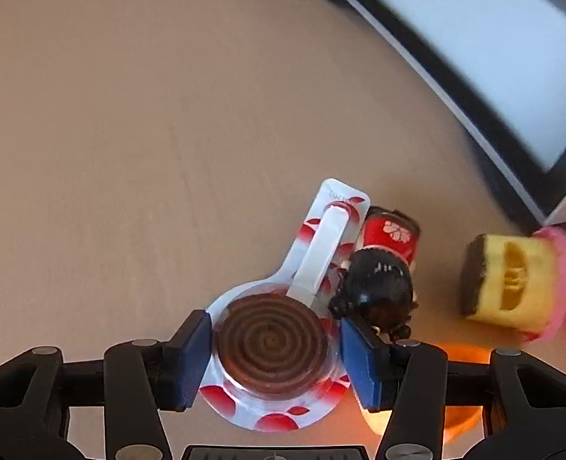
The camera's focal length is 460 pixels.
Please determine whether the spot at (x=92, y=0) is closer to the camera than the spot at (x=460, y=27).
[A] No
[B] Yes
A
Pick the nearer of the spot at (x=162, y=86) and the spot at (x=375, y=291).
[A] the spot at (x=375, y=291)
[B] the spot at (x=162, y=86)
A
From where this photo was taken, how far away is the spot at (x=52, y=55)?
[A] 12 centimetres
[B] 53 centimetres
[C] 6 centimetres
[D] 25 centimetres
D
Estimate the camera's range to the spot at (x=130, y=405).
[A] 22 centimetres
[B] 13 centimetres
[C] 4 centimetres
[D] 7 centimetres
D
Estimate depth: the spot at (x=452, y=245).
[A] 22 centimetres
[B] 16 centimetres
A
